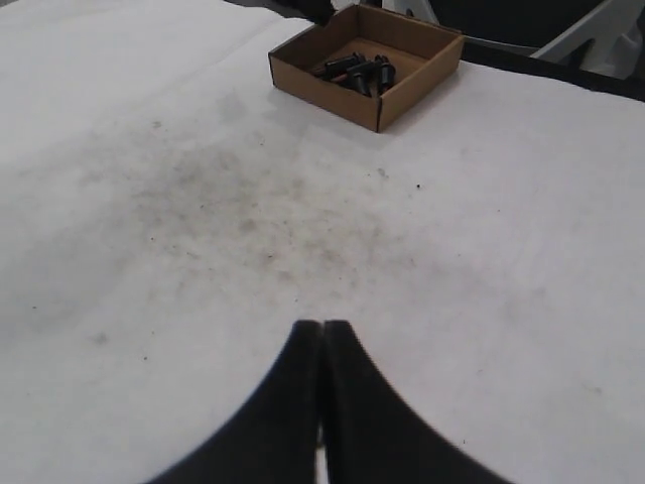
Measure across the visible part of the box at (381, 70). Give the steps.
Real size ~ 17.1 cm
Endpoints: (288, 40), (434, 87)
Size in the image = sqrt((434 - 288)**2 + (87 - 40)**2) = 153 px
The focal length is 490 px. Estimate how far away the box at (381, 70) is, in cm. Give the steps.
Distance from the camera = focal length * real size / size in the image = 490 * 17.1 / 153 = 54.8 cm
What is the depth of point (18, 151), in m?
0.501
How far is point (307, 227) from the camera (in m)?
0.415
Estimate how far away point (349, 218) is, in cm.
41.9
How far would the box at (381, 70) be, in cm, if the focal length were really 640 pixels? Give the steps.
Distance from the camera = focal length * real size / size in the image = 640 * 17.1 / 153 = 71.5 cm
